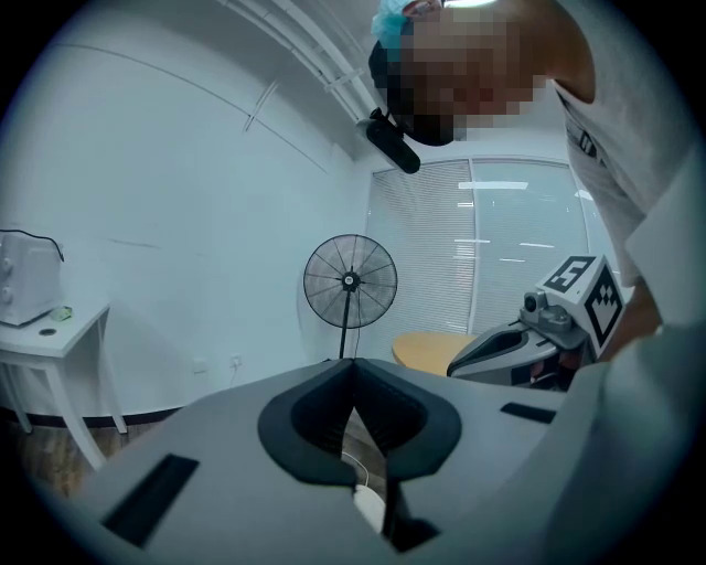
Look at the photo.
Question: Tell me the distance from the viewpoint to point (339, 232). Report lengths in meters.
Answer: 1.93 meters

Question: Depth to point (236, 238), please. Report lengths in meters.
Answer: 1.00 meters

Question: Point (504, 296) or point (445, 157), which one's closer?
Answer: point (504, 296)

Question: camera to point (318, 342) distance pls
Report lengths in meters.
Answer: 1.78 meters

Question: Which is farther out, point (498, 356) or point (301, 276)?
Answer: point (301, 276)

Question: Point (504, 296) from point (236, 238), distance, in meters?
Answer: 2.14 meters

